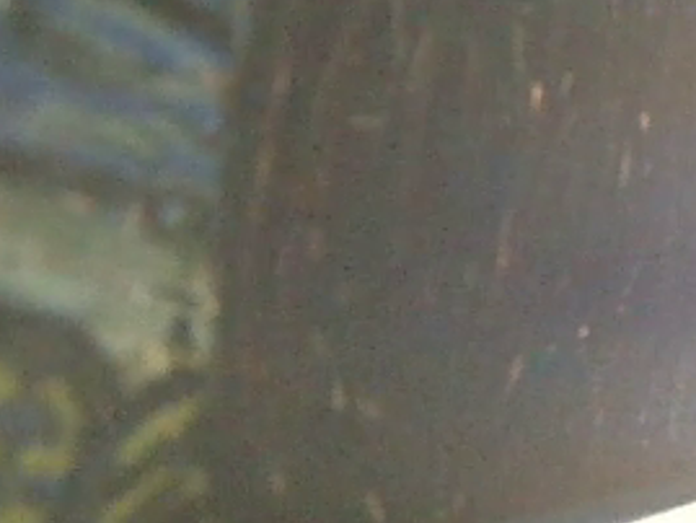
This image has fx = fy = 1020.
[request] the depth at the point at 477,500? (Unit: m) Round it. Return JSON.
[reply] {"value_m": 0.08}
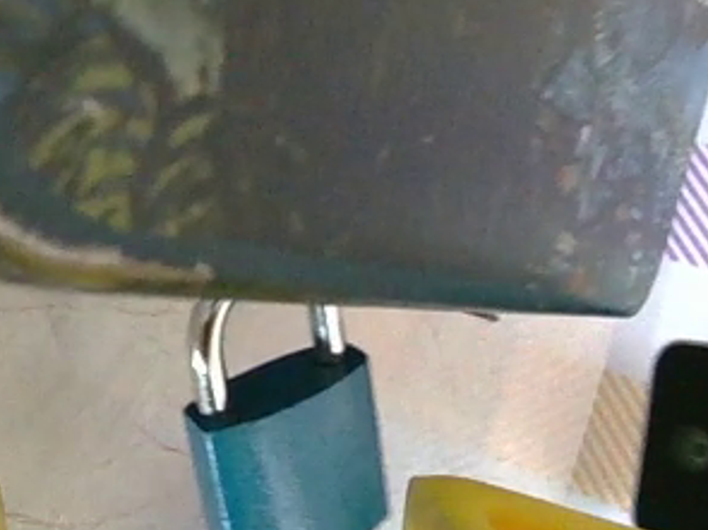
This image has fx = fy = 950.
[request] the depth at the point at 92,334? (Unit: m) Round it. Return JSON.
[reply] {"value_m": 0.16}
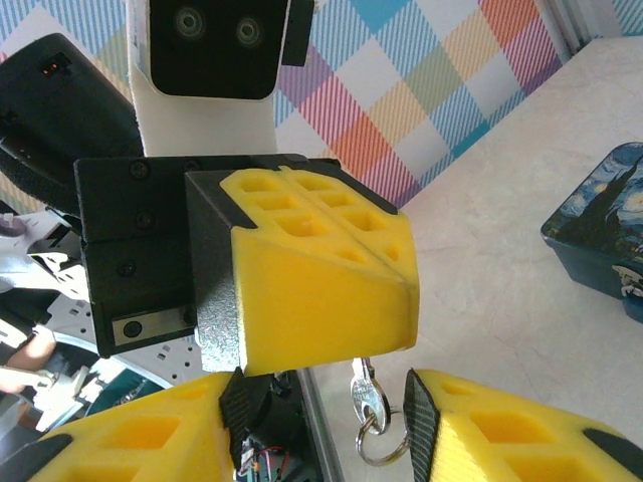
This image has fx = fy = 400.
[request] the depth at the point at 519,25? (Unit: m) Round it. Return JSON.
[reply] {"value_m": 0.70}
